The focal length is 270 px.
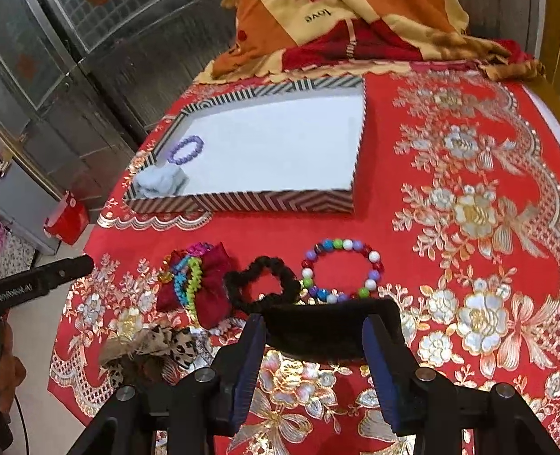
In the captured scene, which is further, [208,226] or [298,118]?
[298,118]

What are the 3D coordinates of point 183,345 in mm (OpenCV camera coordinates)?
(-94, 108, 232)

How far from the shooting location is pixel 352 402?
6.84 inches

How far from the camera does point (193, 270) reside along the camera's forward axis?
0.836 ft

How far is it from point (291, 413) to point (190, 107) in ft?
1.67

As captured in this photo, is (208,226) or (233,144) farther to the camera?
(233,144)

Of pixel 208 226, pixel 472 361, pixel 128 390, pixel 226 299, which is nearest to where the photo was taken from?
pixel 128 390

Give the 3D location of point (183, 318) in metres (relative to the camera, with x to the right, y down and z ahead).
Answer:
(-0.103, 0.092, 0.264)

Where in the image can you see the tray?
[240,204]

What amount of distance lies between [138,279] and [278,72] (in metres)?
0.46

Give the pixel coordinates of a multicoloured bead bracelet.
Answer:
(337, 244)

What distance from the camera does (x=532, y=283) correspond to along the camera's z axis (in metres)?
0.16

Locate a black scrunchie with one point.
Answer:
(240, 289)

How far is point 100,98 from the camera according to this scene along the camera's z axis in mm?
987

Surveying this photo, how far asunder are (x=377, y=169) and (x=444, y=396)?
0.27 meters

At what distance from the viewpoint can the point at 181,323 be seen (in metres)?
0.26

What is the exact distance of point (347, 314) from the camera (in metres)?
0.17

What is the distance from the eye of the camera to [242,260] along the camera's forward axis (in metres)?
0.28

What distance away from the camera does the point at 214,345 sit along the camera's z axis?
0.24m

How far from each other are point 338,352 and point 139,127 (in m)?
1.39
